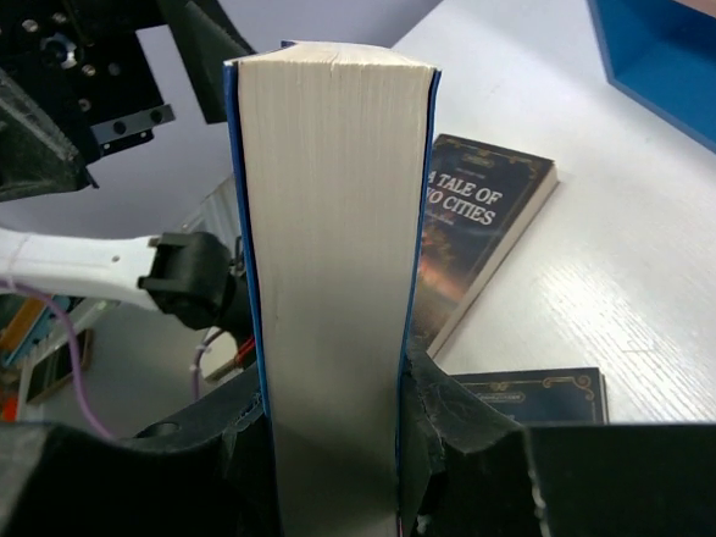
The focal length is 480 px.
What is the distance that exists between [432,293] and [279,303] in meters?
0.357

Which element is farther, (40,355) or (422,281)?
(40,355)

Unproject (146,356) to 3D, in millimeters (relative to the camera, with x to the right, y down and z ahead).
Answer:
(-296, 124, 674)

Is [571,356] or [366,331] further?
[571,356]

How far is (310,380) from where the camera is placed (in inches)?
3.55

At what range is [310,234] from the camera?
0.260 ft

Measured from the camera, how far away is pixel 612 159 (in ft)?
1.340

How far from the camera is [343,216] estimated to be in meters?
0.078

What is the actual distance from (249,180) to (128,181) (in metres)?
0.737

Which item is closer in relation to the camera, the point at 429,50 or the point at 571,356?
the point at 571,356

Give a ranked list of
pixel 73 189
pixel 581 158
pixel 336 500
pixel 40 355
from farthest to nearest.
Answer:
1. pixel 40 355
2. pixel 581 158
3. pixel 73 189
4. pixel 336 500

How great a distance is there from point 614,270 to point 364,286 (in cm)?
34.7

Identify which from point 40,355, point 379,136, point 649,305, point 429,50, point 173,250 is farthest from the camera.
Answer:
point 40,355

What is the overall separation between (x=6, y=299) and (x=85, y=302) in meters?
1.541

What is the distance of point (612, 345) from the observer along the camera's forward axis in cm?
34.7

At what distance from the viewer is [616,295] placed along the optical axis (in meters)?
0.360

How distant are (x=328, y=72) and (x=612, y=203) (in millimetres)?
388

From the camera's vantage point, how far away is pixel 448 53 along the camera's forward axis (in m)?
0.592

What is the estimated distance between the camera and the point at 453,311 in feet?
1.352

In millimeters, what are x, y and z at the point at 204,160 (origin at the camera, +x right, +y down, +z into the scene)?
(-236, -166, 742)

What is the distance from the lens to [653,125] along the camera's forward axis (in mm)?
400

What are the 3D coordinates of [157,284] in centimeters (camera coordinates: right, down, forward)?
(-19.2, 1.6, 46.3)

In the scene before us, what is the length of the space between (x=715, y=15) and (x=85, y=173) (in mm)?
330
